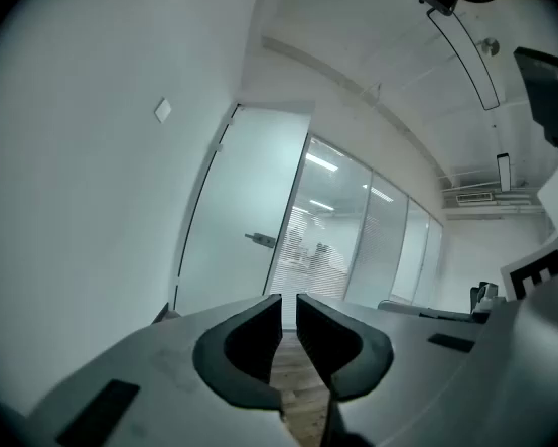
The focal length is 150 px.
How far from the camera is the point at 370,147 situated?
1.949 meters

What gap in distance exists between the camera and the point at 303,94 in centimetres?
159.3

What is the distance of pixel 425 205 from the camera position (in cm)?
252.5

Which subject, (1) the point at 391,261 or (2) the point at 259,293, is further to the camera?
(1) the point at 391,261

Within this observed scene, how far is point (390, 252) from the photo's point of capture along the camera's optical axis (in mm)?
2156

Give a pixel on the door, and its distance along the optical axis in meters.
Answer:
[237,216], 1.433 meters

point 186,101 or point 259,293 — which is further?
point 259,293

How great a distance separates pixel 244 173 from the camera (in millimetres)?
1430

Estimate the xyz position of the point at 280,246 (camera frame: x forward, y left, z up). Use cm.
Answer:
(157.8, -1.5, -24.3)

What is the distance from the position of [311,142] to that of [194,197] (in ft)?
4.693

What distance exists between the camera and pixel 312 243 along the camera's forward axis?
1709 millimetres

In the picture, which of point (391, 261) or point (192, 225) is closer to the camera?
point (192, 225)

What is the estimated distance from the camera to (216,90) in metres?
0.858

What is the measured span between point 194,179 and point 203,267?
0.838m

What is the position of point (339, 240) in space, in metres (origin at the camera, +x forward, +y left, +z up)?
(1.826, -0.765, -0.218)

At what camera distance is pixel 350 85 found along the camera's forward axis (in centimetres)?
175.4

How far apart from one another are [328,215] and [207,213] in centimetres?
132.6

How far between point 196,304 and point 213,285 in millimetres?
287
